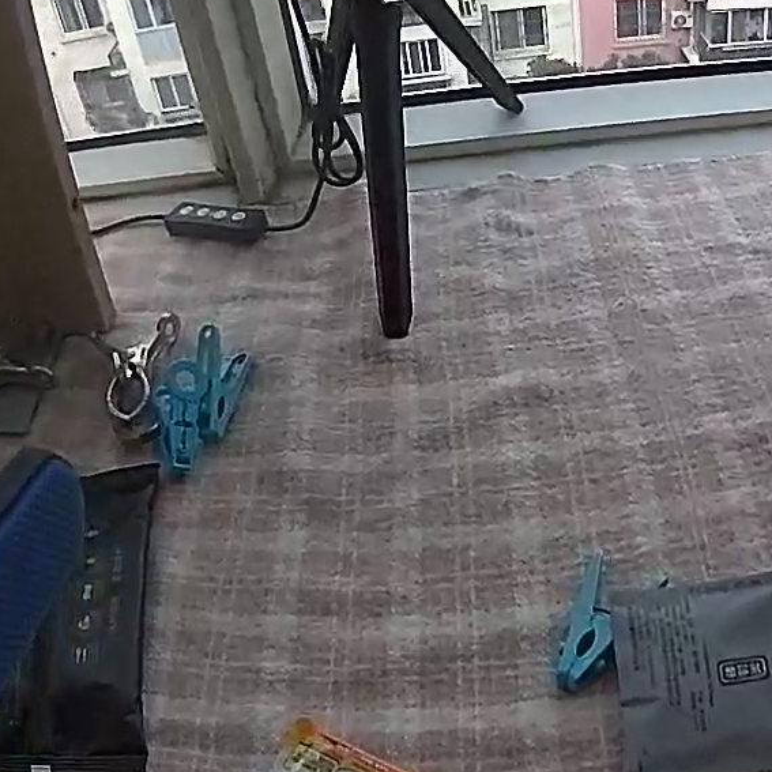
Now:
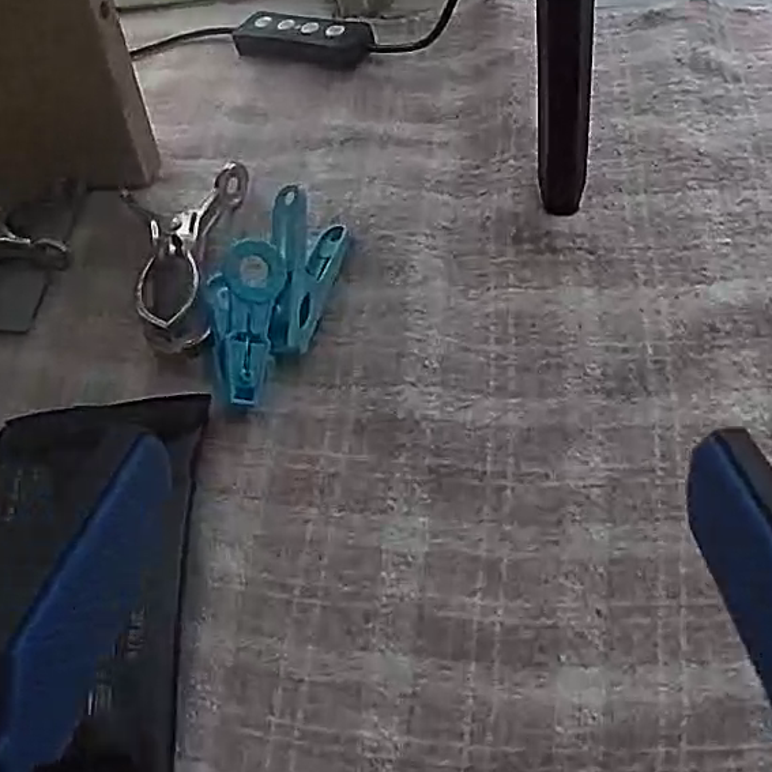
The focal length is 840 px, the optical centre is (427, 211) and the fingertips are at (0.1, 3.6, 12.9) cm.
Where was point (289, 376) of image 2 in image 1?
[212, 450]
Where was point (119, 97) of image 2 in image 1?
[84, 265]
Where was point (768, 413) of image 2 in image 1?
[533, 454]
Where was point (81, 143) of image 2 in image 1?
[56, 300]
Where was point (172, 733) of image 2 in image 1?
[139, 676]
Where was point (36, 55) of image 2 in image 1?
[21, 233]
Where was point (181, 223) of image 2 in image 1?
[134, 354]
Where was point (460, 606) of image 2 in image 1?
[326, 583]
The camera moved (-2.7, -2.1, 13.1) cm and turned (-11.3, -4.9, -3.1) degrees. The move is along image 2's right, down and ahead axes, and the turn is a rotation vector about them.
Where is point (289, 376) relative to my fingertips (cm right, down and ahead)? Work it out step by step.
In image 1: (212, 450)
Lens distortion: too large to triangulate
Depth by eye ≈ 25.8 cm
Right of the camera = (x - centre x) · depth / focal length = (289 - 427) · 25.8 / 840 = -4.2 cm
Down from the camera = (y - centre y) · depth / focal length = (376 - 211) · 25.8 / 840 = 5.1 cm
From the fingertips = (right, down, depth) - fingertips = (-4.2, 5.1, 25.8) - (0.1, 3.6, 12.9) = (-4.3, 1.5, 12.9) cm
Between the fingers? no
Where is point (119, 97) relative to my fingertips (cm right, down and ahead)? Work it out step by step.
In image 1: (84, 265)
Lens distortion: too large to triangulate
Depth by eye ≈ 30.5 cm
Right of the camera ≈ -11.8 cm
Down from the camera ≈ -4.4 cm
From the fingertips = (right, down, depth) - fingertips = (-11.8, -4.4, 30.5) - (0.1, 3.6, 12.9) = (-11.9, -8.0, 17.6) cm
Between the fingers? no
